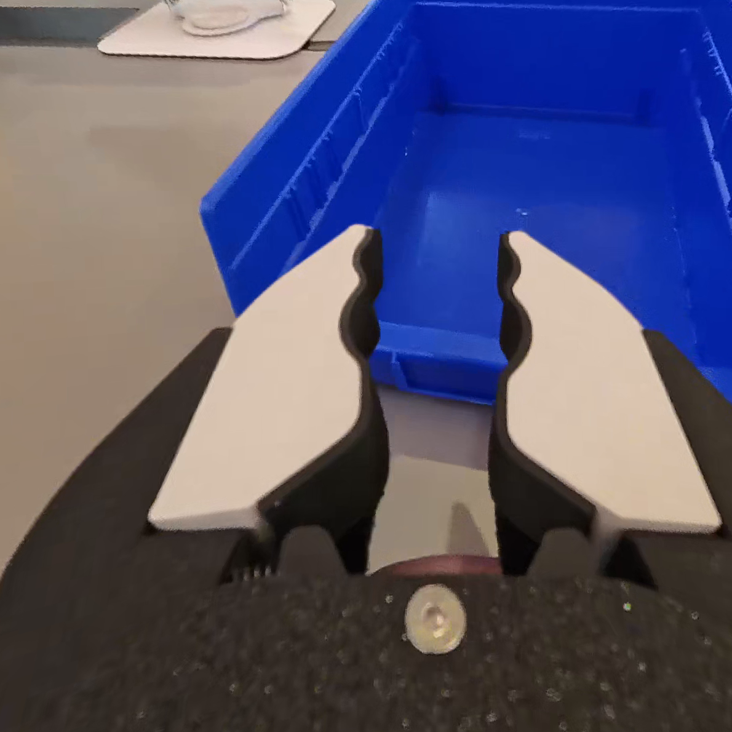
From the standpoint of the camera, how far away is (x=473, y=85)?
0.356 m

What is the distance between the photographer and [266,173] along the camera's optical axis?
199mm

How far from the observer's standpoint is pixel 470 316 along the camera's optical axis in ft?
0.834

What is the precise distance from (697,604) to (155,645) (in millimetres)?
55

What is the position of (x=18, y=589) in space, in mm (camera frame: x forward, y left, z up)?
(67, 37, -23)

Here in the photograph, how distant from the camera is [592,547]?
0.064 metres

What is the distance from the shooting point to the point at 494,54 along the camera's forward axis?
33.2cm

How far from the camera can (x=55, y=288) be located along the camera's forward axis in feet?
1.038

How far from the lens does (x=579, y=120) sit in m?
0.336

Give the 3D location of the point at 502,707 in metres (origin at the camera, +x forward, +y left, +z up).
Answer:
(0.048, -0.013, -0.029)

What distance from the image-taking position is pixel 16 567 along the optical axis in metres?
0.068

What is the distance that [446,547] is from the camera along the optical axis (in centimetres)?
20.0

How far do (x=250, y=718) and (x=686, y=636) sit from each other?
0.134ft

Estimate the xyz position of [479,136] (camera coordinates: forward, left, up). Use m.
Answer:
(0.344, -0.087, 0.175)
